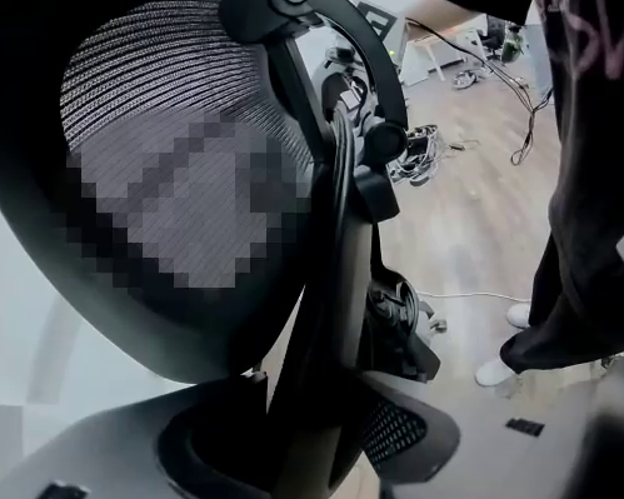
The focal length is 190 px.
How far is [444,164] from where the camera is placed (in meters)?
1.401

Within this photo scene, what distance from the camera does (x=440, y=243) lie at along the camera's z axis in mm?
1079

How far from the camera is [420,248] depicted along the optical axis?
1.152 m

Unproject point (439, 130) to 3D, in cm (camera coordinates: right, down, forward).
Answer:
(134.5, -130.6, 167.3)

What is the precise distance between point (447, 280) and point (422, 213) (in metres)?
0.571

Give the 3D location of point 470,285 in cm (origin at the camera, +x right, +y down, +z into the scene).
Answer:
(85.9, 16.9, 83.5)

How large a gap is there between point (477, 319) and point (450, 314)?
139mm

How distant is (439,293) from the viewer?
0.923 m

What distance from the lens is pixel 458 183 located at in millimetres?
1225

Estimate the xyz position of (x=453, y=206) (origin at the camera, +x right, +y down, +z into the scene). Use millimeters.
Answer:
(983, -323, 1155)

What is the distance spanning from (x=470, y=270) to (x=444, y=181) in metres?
0.797

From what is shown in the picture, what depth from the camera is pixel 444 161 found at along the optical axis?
141.5 cm

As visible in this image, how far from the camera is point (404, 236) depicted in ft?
4.201

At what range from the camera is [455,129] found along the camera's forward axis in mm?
1538

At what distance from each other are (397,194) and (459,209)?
55.2 centimetres

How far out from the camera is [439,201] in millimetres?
1245
